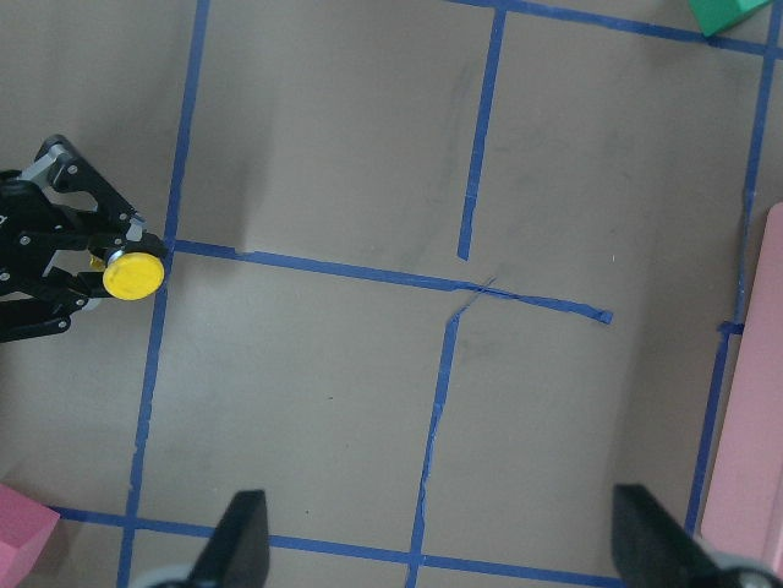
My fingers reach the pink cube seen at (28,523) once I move 303 mm left, 151 mm down and 267 mm forward.
